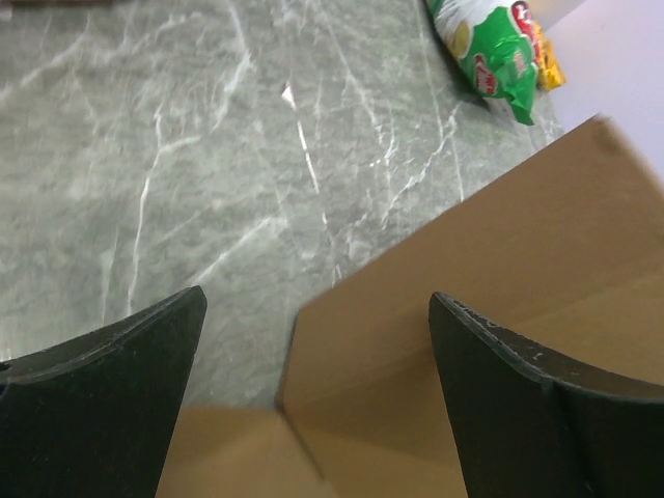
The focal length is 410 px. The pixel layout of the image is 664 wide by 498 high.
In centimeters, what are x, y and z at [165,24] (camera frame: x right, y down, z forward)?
(-11.2, -15.4, 27.3)

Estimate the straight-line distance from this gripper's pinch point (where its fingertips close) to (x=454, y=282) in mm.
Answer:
57

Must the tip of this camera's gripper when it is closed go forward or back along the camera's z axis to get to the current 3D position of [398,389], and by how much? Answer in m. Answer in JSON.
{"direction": "forward", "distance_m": 0.019}

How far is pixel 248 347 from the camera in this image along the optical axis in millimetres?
232

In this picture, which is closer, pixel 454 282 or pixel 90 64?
pixel 454 282

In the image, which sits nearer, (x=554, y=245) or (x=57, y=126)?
(x=554, y=245)

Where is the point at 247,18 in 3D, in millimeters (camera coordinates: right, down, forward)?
(-67, -187, 323)

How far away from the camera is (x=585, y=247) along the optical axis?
0.122m

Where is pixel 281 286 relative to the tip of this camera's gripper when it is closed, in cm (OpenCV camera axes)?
(-2.5, 0.5, 10.9)

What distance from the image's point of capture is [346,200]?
1.050 ft

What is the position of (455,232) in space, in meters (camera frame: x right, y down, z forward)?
(0.055, -0.008, 0.177)

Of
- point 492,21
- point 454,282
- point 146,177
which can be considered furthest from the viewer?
point 492,21

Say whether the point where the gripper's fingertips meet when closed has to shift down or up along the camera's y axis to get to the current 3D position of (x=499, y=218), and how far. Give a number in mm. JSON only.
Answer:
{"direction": "up", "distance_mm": 31}

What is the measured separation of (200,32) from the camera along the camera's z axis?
0.949 ft

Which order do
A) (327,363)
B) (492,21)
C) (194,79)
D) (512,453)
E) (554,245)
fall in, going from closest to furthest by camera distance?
(512,453) < (554,245) < (327,363) < (194,79) < (492,21)

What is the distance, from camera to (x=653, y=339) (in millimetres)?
114

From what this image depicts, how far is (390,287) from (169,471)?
0.436 feet

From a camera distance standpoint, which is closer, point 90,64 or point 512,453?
point 512,453

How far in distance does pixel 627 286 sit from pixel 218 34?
0.991ft

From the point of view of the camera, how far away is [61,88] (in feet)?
0.713

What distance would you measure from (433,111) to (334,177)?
0.649ft

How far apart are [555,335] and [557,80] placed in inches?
28.55

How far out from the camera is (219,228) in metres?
0.246

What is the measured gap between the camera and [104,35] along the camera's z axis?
243 mm

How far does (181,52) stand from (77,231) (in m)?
0.147

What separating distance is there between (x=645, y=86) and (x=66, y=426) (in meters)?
0.863

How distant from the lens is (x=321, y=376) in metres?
0.203
